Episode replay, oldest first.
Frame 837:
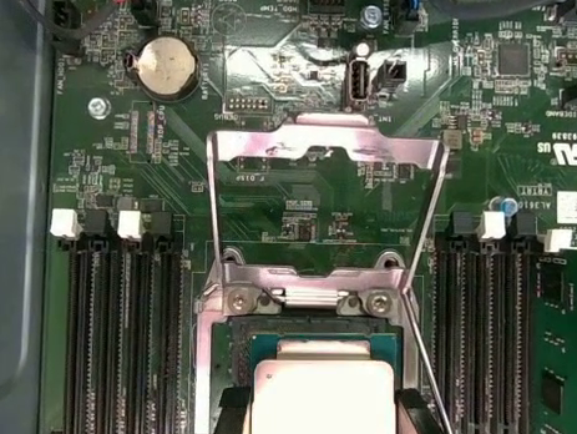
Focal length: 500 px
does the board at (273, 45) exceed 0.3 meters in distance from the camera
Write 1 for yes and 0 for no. 0
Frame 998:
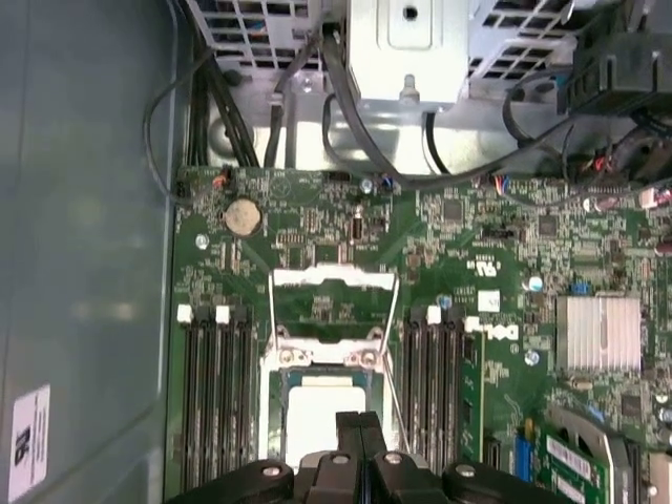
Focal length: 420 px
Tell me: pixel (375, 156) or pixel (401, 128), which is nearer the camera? pixel (375, 156)
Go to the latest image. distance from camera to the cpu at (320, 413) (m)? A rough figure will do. 0.23
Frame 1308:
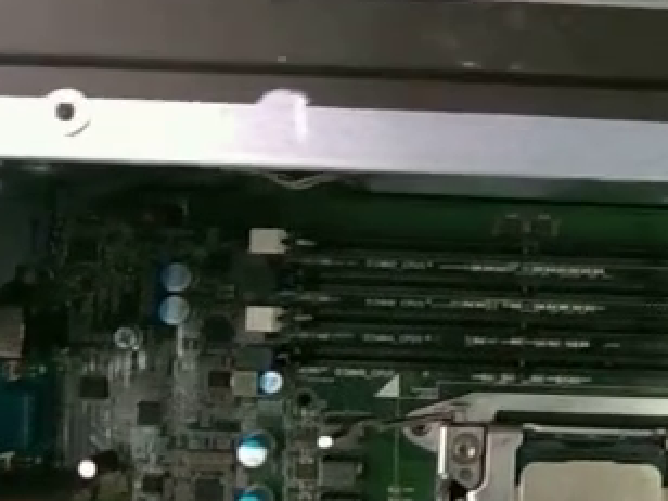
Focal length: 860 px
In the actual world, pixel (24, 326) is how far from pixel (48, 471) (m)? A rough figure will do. 0.04
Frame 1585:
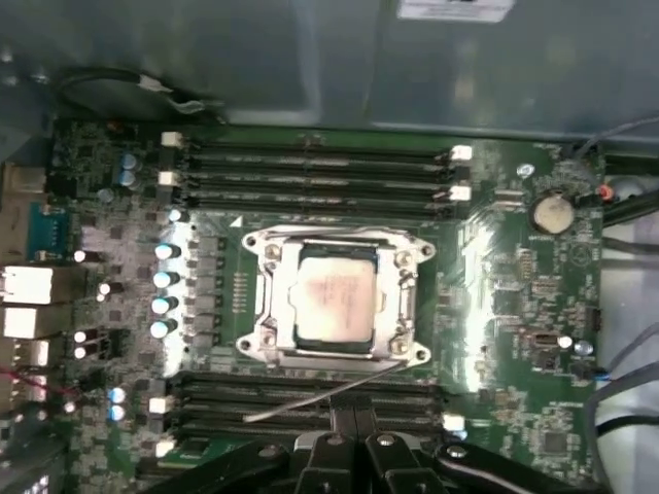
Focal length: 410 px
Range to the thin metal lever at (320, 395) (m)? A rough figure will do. 0.21
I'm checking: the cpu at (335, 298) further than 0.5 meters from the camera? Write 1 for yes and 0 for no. 0
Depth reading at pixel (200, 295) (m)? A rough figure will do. 0.22
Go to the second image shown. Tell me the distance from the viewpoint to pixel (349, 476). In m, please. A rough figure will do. 0.10
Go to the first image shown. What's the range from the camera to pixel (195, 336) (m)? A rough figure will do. 0.17
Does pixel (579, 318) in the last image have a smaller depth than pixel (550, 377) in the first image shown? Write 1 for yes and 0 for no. 0
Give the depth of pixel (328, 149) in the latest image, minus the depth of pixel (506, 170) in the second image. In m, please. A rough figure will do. -0.04
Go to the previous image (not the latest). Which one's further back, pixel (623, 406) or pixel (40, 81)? pixel (623, 406)
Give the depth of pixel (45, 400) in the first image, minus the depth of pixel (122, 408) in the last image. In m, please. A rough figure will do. -0.04
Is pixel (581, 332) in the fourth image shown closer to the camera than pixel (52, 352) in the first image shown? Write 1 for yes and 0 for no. 0
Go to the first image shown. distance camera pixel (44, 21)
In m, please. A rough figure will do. 0.15
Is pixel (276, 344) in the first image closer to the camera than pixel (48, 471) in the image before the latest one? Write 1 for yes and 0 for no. 1
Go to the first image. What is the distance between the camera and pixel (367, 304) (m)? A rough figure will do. 0.17
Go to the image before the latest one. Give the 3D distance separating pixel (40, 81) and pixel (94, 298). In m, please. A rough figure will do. 0.16
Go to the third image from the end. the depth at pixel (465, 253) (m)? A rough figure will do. 0.25
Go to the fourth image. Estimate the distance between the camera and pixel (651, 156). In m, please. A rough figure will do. 0.23
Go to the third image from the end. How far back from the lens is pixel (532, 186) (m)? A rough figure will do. 0.25
